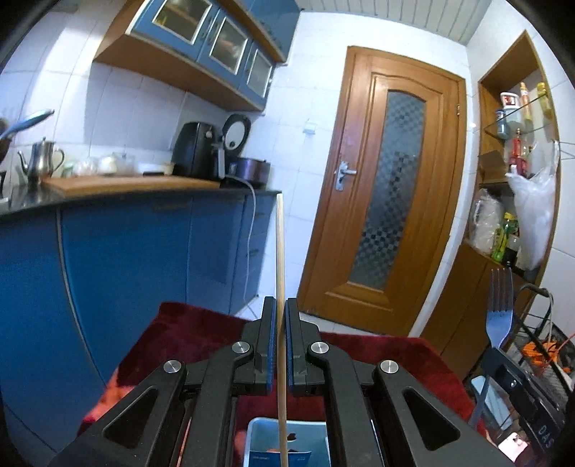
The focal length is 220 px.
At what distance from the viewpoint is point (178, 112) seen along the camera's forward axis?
98.4cm

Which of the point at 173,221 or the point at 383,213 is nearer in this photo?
the point at 173,221

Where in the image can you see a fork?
[498,309]

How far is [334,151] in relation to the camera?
4.003 ft

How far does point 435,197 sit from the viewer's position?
107.9 centimetres

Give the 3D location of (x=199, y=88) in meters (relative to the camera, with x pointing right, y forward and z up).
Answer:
(-0.453, 0.925, 0.858)

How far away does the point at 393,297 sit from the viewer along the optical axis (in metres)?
1.286

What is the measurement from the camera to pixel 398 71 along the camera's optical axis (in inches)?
37.19

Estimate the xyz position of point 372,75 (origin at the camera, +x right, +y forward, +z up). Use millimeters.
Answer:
(572, 1012, 1078)

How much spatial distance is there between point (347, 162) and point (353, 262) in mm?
614

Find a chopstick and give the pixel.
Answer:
(279, 252)

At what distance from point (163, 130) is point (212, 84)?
0.354 m

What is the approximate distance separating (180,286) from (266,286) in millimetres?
885

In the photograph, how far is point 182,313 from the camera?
370 mm

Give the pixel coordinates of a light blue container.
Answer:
[259, 442]

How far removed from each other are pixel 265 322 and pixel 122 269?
1.894 feet

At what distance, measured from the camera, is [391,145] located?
1.105 m

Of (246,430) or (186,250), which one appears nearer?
(246,430)

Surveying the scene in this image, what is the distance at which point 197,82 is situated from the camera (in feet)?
2.715

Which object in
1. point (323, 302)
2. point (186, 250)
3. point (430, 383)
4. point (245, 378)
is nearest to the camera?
point (245, 378)
